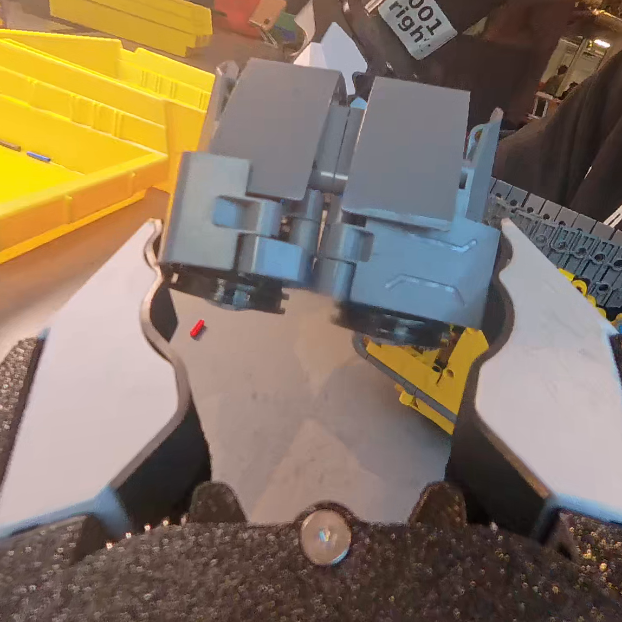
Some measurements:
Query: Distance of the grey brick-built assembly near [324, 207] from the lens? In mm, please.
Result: 106 mm
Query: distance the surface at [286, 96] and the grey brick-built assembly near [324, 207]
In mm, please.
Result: 30 mm
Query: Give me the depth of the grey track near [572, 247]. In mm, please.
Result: 231 mm
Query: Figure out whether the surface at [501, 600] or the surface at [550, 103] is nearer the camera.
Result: the surface at [501, 600]
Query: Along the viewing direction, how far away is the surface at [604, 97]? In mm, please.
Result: 345 mm
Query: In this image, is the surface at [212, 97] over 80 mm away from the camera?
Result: yes
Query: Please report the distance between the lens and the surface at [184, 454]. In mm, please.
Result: 74 mm
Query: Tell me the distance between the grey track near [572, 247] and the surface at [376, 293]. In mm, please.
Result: 190 mm
